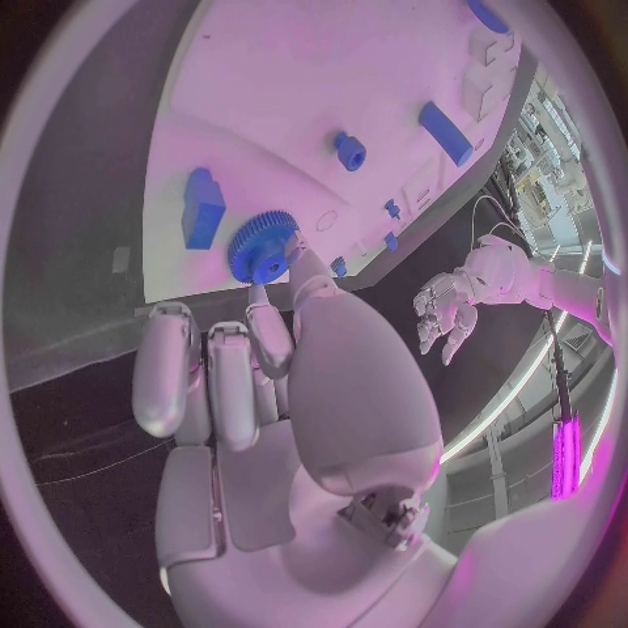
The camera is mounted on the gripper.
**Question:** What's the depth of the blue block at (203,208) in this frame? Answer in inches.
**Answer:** roughly 2.2 in

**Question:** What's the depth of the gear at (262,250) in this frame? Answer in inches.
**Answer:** roughly 4.6 in

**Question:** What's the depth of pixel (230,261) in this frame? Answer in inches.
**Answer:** roughly 4.6 in

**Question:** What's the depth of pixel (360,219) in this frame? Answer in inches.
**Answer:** roughly 7.6 in

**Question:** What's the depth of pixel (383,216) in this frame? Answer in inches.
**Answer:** roughly 8.7 in

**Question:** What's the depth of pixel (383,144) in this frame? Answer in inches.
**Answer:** roughly 3.7 in

